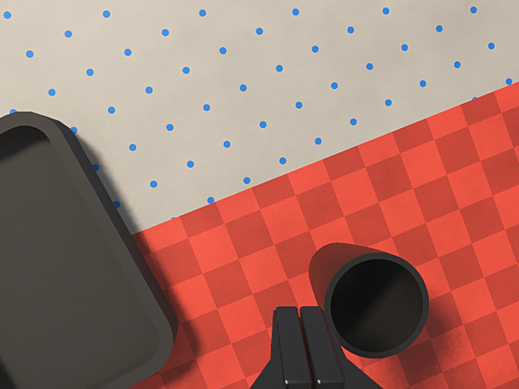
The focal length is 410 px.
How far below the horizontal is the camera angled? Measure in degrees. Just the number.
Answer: 86
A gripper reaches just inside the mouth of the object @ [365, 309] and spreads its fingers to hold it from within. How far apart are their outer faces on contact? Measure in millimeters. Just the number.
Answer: 41
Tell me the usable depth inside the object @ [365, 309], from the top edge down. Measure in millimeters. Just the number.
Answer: 62
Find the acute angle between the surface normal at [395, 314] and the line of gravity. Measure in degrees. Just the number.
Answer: 86
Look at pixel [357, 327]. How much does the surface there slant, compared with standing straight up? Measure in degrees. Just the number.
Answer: 5
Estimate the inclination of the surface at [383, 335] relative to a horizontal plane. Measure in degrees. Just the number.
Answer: 86
